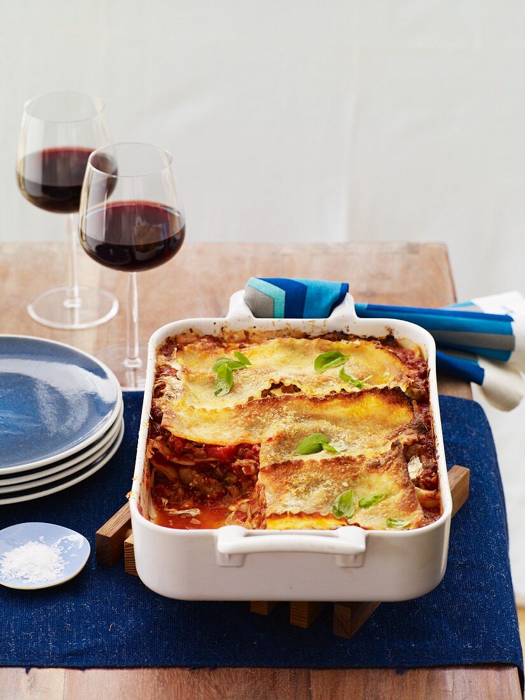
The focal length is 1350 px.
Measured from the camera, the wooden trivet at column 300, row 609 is 100 cm away.
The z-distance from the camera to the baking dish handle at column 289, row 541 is 91 cm.
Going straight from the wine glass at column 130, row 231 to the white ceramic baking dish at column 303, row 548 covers 41 cm.
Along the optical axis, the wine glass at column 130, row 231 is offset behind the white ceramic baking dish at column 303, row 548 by 29 cm.
